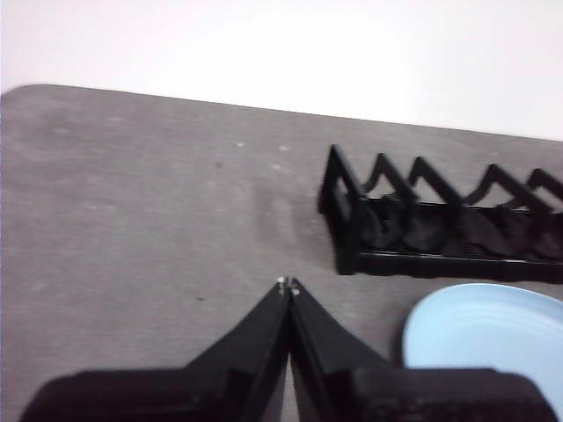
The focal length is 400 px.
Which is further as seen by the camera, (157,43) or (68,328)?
(157,43)

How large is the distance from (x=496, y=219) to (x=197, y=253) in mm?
316

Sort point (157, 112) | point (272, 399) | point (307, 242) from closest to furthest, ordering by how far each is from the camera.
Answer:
1. point (272, 399)
2. point (307, 242)
3. point (157, 112)

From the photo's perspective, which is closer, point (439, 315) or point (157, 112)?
point (439, 315)

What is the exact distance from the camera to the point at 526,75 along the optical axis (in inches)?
30.49

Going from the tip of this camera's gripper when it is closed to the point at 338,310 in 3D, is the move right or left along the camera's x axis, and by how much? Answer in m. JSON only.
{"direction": "right", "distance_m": 0.039}

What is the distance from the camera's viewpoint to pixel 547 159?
71.5 centimetres

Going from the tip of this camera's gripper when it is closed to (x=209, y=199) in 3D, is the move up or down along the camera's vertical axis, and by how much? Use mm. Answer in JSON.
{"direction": "up", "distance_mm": 40}

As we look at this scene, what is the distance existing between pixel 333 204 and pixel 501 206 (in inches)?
7.42

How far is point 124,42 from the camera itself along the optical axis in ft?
2.179

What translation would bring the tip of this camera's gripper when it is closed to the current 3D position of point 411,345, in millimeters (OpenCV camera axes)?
(85, 66, 145)

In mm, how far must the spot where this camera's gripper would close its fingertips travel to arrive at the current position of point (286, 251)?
235

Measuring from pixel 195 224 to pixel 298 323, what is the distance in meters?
0.299

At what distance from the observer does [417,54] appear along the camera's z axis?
0.731 m

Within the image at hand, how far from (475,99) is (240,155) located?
517 millimetres

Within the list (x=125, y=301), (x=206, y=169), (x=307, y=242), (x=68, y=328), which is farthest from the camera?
(x=206, y=169)

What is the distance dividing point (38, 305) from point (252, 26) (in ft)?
1.835

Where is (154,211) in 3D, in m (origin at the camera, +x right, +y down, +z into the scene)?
(-0.131, 0.000, 0.392)

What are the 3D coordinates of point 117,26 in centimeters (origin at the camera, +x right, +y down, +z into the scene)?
(-27.7, -30.0, 65.2)

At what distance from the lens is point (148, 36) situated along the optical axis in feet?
2.176

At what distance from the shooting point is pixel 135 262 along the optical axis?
0.324 metres

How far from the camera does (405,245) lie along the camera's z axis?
354 mm

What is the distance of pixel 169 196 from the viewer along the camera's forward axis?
0.420 metres

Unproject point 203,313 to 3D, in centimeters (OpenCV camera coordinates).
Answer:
(-6.1, 7.4, 28.8)

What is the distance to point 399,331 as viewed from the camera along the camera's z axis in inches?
12.00

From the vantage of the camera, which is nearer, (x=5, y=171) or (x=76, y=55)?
(x=5, y=171)

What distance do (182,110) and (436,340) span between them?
1.740 ft
